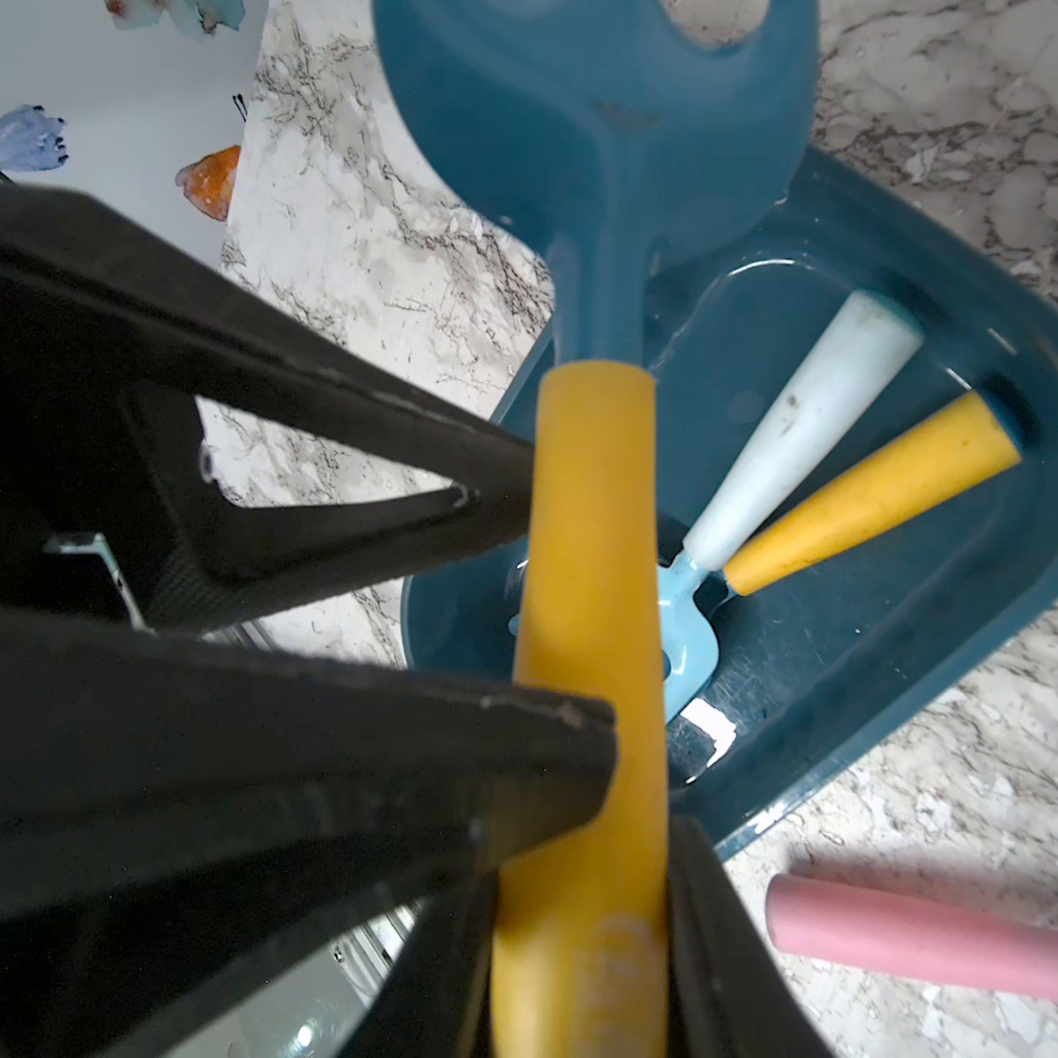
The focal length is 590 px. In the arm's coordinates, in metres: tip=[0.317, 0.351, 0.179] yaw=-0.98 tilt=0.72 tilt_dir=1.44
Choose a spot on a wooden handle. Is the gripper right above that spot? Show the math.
Wooden handle: pixel (956, 450)
Going straight down, the gripper lands at: (810, 661)
Gap right in the image ≈ 0.047 m
Gap up in the image ≈ 0.072 m
Image right, in the arm's axes = (cos(yaw), sin(yaw)) = (cos(-0.98), sin(-0.98)) = (0.557, -0.830)
Image up, in the arm's axes = (-sin(yaw), cos(yaw)) = (0.830, 0.557)
Move = gap right × image right + gap up × image up = 0.047 × (0.557, -0.830) + 0.072 × (0.830, 0.557) = (0.086, 0.001) m
Goal = tip + move = (0.317, 0.351) + (0.086, 0.001) = (0.403, 0.352) m
Distance to move = √(0.086² + 0.001²) = 0.086 m
Lined up (within 0.02 m)? 0.086 ≥ 0.02, so no
